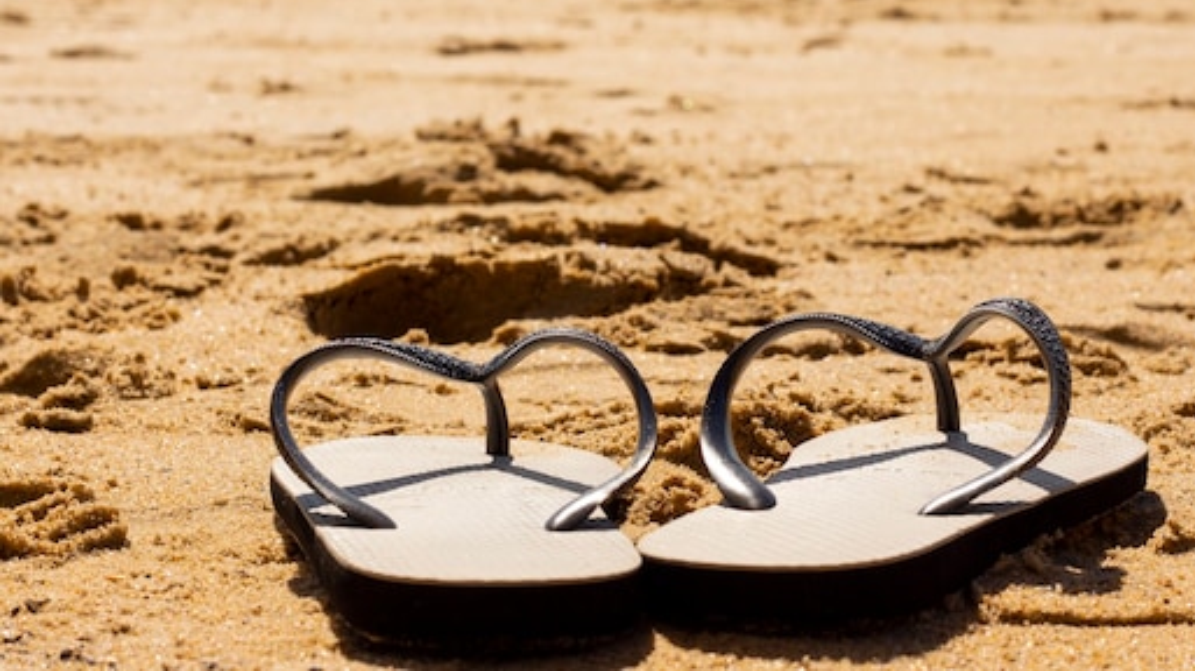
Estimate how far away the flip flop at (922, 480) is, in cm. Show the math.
Opposite edges: (647, 535), (1134, 496)
Actual span ≈ 12.8 cm
Span in pixels = sqrt((1134 - 647)^2 + (535 - 496)^2) = 489 px
Focal length ≈ 3530 px
Distance from the camera = focal length * actual span / span in pixels = 3530 * 12.8 / 489 = 92.4 cm
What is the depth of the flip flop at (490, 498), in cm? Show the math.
Opposite edges: (269, 466), (646, 466)
Actual span ≈ 9.6 cm
Span in pixels = 646 - 269 = 377 px
Distance from the camera = focal length * actual span / span in pixels = 3530 * 9.6 / 377 = 89.9 cm
